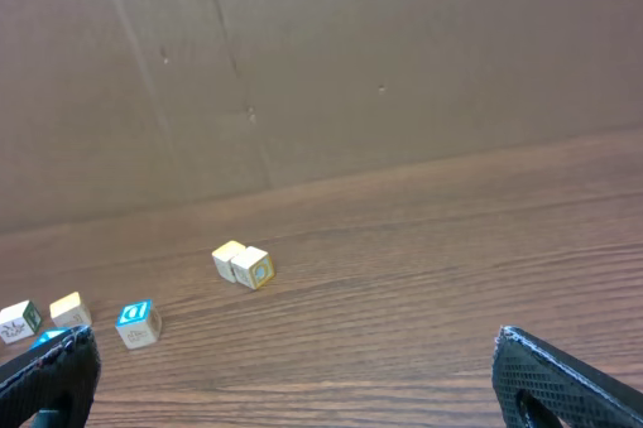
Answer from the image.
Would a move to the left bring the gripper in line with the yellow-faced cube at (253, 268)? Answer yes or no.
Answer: Yes.
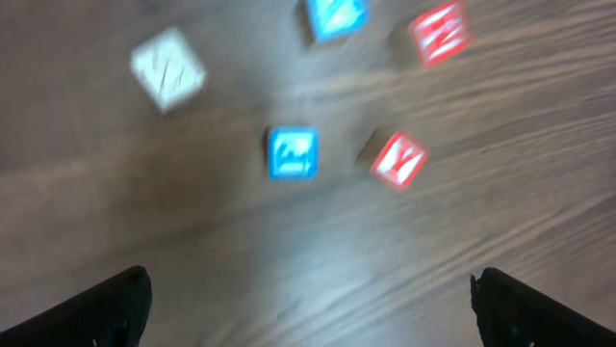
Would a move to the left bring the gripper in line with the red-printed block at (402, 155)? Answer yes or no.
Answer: No.
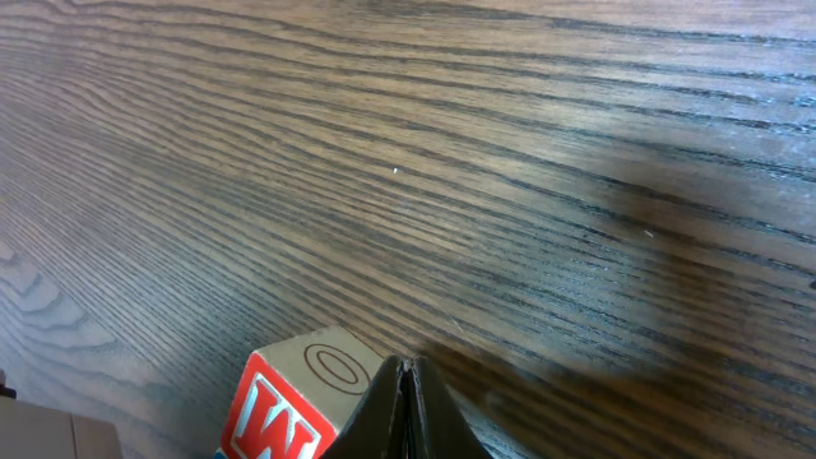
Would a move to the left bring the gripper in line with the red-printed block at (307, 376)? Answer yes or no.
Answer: Yes.
